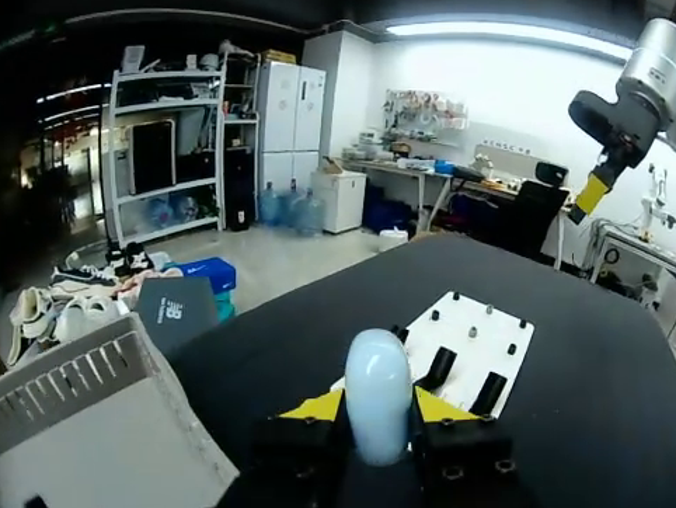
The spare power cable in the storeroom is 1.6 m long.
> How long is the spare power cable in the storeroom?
1.6 m
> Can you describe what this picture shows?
A gripper with yellow fingertips holds a smooth, rounded pale object above a dark table with a white board on it, in a workshop with shelves, desks, a pile of shoes and another robot arm.
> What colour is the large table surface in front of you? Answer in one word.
Black
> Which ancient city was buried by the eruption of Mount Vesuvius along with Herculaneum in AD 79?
The Roman city of Pompeii was buried by that eruption.
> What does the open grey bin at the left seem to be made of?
It seems to be made of plastic.
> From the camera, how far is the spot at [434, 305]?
About 43cm.
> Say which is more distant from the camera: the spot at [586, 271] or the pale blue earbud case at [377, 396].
Probably the spot at [586, 271].
